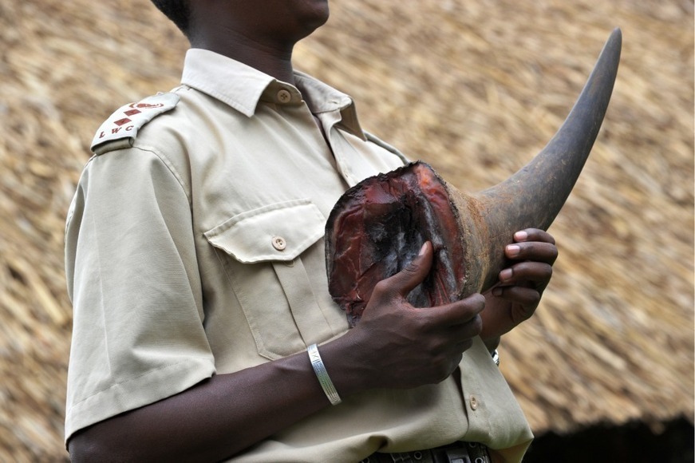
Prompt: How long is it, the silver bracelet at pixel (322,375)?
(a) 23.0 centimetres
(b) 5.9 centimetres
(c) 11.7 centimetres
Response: (b)

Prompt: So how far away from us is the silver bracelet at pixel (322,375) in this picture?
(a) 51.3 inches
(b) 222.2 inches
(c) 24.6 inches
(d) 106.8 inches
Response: (a)

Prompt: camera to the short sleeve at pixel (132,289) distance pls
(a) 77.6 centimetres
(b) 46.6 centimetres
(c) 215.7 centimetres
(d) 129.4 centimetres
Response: (d)

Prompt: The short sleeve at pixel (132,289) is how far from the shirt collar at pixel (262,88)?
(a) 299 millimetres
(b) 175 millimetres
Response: (a)

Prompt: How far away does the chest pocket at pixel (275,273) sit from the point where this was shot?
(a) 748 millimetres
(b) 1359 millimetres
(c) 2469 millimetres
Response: (b)

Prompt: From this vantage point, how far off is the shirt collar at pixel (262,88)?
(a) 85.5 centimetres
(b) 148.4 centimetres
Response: (b)

